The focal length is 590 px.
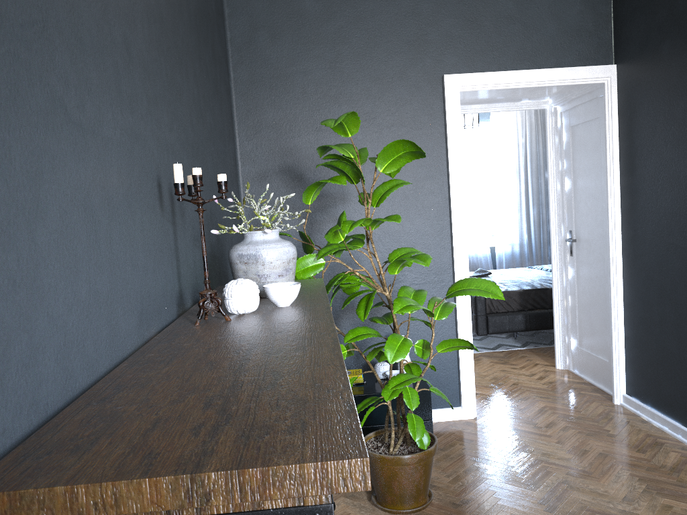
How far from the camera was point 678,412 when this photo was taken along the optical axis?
137 inches

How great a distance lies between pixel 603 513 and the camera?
270 centimetres

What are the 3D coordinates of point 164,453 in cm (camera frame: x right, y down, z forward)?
(-22, 23, 72)

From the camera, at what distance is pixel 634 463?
3.19 m

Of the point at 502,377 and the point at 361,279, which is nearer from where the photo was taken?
the point at 361,279

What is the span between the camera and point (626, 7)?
3698 millimetres

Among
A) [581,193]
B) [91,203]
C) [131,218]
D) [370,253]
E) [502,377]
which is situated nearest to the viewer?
[91,203]

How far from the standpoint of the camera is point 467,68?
3848 millimetres

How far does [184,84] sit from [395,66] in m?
1.94

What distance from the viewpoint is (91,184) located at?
1182 mm

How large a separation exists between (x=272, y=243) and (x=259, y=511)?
4.58 feet

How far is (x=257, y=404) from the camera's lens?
88cm

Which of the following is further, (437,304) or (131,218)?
(437,304)

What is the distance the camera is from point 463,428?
12.7 ft

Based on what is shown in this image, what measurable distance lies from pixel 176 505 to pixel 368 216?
86.6 inches

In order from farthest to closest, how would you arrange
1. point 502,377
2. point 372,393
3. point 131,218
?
point 502,377 → point 372,393 → point 131,218

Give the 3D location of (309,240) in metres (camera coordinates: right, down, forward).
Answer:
(-0.16, -0.13, 2.88)

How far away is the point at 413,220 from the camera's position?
391cm

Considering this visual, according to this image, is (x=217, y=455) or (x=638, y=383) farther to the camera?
(x=638, y=383)

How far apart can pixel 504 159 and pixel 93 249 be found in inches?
314

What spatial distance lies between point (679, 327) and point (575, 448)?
2.99 ft

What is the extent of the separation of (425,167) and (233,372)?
9.90 feet

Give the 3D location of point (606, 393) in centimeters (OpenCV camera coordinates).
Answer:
(192, 92, 433)
